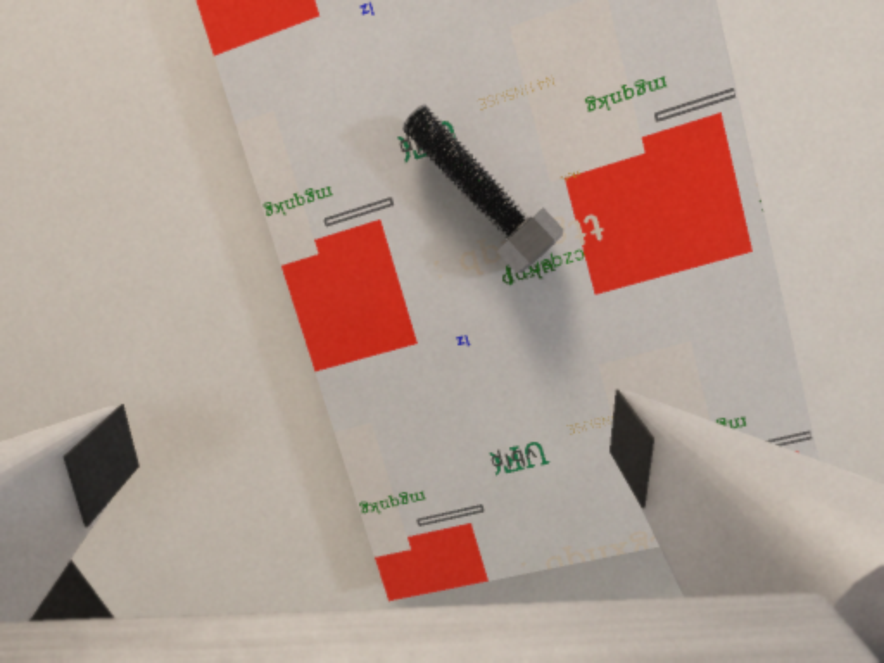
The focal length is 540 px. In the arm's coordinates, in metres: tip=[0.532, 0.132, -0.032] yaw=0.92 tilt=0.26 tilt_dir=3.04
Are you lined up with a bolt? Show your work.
Bolt: pixel (484, 192)
Spot straight below the gripper: (417, 370)
Error right in the image ≈ 0.023 m
Error up in the image ≈ 0.053 m
Image right, in the arm's axes = (cos(yaw), sin(yaw)) = (cos(0.92), sin(0.92)) = (0.606, 0.796)
Image up, in the arm's axes = (-sin(yaw), cos(yaw)) = (-0.796, 0.606)
Move = error right × image right + error up × image up = 0.023 × (0.606, 0.796) + 0.053 × (-0.796, 0.606) = (-0.028, 0.050) m
New position = tip + move = (0.532, 0.132) + (-0.028, 0.050) = (0.504, 0.182) m
Distance to move = √((-0.028)² + 0.050²) = 0.057 m
Lined up (within 0.02 m)? 0.057 ≥ 0.02, so no
